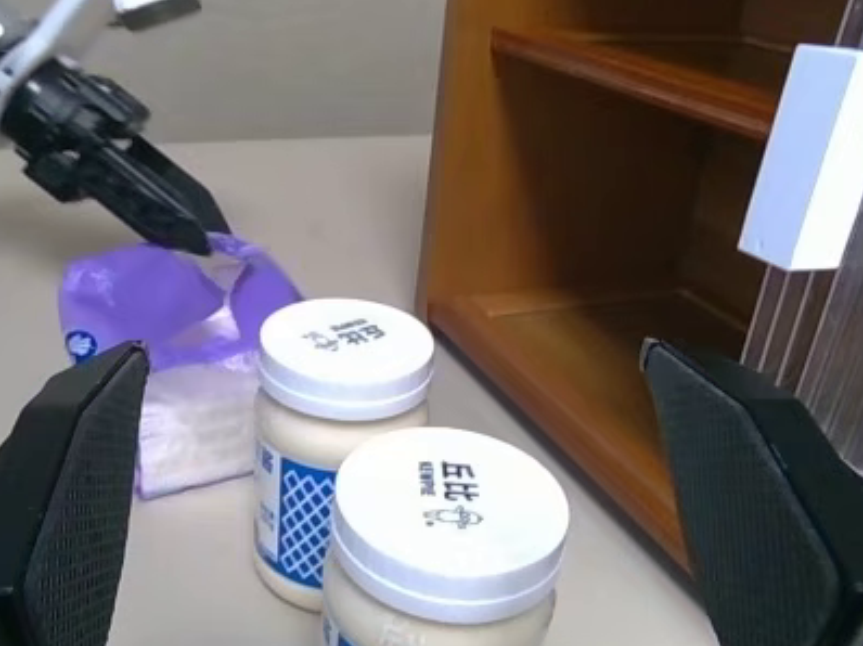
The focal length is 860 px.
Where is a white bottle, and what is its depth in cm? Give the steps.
Pixel: (449, 536)
Edges: (326, 578), (552, 608)
Span in pixels = √((552 - 326)² + (608 - 578)²) = 228 px
Real span ≈ 4.7 cm
Distance from the camera = focal length × real span / span in pixels = 860 × 4.7 / 228 = 17.7 cm
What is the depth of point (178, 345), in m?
0.299
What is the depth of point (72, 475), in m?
0.080
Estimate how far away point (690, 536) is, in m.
0.096
